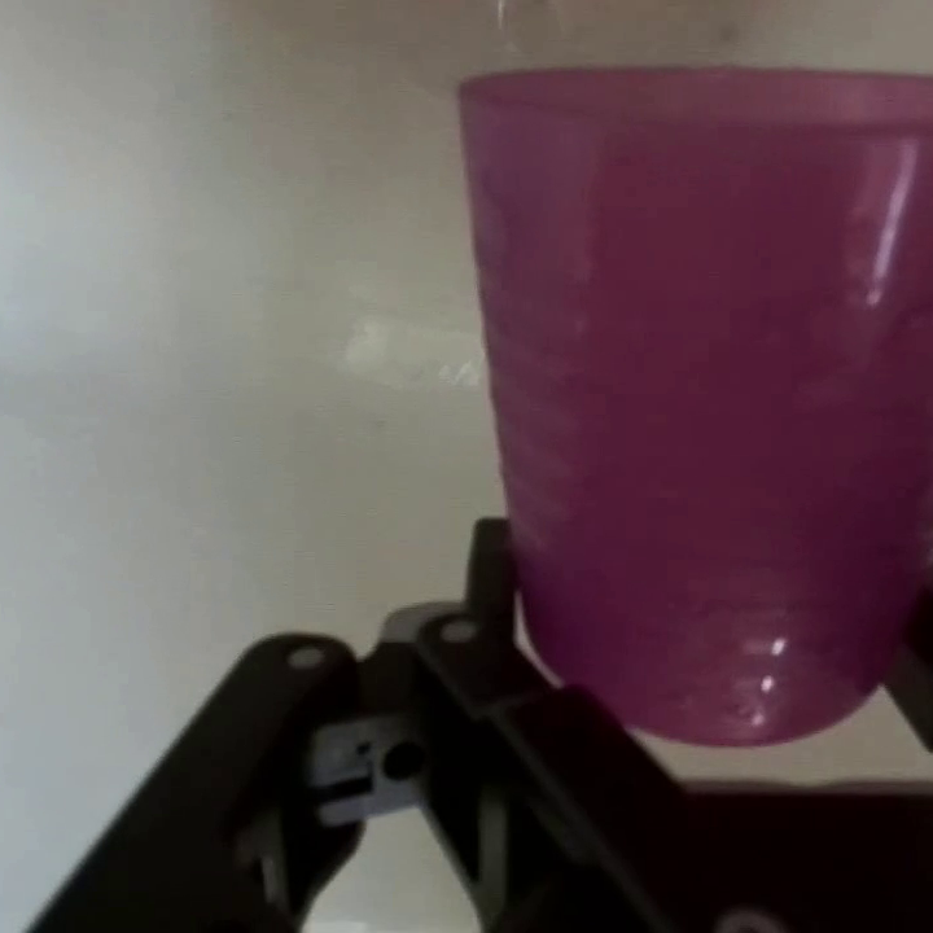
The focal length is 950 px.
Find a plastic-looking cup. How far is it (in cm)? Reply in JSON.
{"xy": [775, 237], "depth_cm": 8.7}
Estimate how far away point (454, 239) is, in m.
0.22
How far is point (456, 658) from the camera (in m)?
0.12
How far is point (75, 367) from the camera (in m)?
0.22
